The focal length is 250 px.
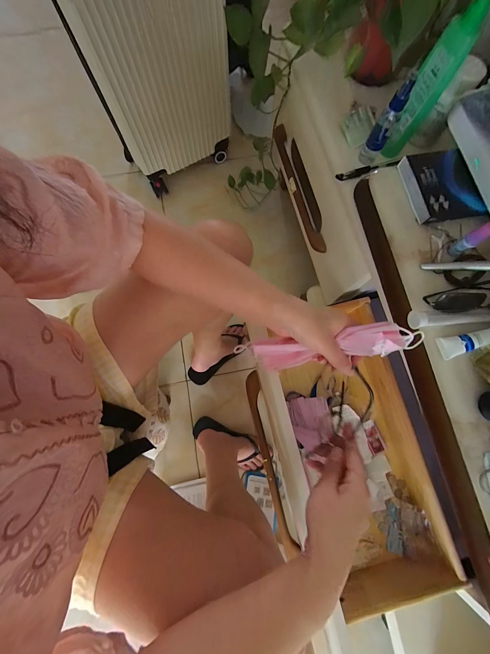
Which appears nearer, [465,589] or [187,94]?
[465,589]

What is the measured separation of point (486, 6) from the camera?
0.971 ft

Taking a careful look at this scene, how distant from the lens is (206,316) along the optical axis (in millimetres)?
397

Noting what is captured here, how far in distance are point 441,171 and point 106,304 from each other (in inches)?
20.42

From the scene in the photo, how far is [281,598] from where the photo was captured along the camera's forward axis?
23.2 cm

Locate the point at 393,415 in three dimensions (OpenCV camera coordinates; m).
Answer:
(0.329, 0.195, 0.548)

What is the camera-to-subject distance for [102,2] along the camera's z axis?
0.426 meters

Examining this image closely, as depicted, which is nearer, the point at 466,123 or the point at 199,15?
the point at 466,123

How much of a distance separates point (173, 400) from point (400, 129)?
821 mm

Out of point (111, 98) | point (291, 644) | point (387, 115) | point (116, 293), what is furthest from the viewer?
point (111, 98)

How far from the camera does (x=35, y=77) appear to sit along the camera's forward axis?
38.84 inches

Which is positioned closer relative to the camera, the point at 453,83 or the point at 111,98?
the point at 453,83

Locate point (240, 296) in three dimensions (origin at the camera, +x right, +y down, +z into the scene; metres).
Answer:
(-0.005, -0.037, 0.298)

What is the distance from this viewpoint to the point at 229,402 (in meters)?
0.787

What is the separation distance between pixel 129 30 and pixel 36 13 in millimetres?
1115

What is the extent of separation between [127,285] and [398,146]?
535mm

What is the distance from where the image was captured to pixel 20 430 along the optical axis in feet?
0.586

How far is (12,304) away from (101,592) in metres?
0.340

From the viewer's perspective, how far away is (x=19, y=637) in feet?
0.570

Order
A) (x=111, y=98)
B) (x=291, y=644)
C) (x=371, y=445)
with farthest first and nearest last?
(x=111, y=98) → (x=371, y=445) → (x=291, y=644)

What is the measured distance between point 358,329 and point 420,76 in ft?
1.328

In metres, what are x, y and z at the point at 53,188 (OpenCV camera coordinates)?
(-0.152, -0.110, 0.197)

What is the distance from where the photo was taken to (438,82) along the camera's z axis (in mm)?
356
